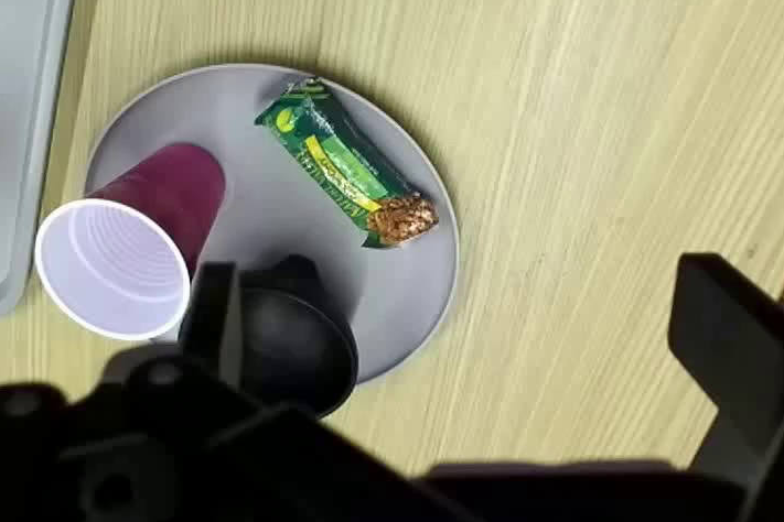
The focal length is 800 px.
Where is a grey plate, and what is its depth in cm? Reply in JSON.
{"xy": [388, 283], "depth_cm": 56.2}
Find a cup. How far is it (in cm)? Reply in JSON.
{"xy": [118, 245], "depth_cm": 48.5}
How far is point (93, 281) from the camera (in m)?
0.486
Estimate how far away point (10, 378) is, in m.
0.689
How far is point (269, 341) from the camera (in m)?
0.580
